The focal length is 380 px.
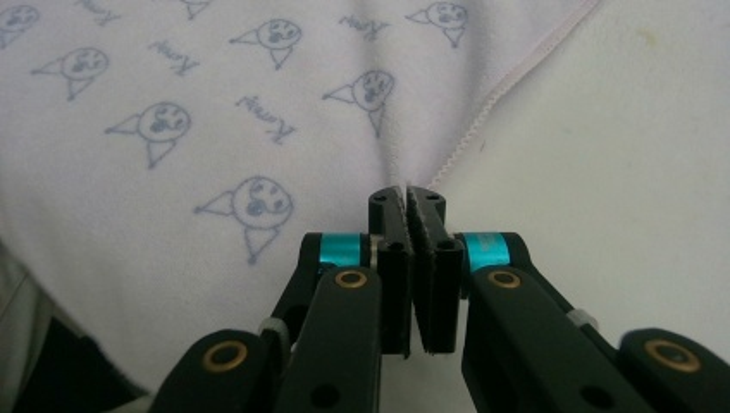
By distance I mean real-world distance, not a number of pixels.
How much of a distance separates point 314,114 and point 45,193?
0.297 feet

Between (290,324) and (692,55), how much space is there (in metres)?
0.193

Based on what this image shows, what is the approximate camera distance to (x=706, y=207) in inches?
4.72

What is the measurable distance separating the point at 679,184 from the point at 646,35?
0.079m

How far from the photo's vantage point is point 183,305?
9.9 cm

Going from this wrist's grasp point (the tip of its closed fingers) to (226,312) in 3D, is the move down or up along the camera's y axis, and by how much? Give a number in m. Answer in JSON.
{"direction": "down", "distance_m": 0.021}

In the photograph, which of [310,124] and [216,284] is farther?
[310,124]

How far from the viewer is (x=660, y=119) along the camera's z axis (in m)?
0.138

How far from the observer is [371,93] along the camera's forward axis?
13.3 cm

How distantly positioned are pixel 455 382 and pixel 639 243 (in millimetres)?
75

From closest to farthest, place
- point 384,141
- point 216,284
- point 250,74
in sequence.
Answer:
point 216,284, point 384,141, point 250,74

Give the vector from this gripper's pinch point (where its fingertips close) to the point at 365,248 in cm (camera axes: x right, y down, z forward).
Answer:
(-0.9, 0.2, -3.3)

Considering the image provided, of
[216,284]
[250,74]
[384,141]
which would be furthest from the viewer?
[250,74]

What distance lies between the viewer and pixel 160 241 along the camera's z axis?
107 mm

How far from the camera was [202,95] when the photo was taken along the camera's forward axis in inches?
5.59

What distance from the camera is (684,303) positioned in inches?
4.14

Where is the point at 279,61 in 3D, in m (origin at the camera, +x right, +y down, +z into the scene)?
(-0.034, -0.058, 0.150)

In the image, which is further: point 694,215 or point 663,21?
point 663,21

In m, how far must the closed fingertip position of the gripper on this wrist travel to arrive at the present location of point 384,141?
0.028

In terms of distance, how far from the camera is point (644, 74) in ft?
0.492

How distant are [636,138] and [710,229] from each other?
38 millimetres

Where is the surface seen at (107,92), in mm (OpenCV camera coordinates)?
(-102, -45, 148)

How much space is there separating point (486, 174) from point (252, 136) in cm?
7.7

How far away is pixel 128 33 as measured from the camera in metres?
0.166

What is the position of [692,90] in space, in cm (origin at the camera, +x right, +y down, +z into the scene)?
(12.9, -4.5, 14.6)

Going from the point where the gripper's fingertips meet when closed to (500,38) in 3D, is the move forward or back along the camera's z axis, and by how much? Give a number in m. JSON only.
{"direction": "forward", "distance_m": 0.031}
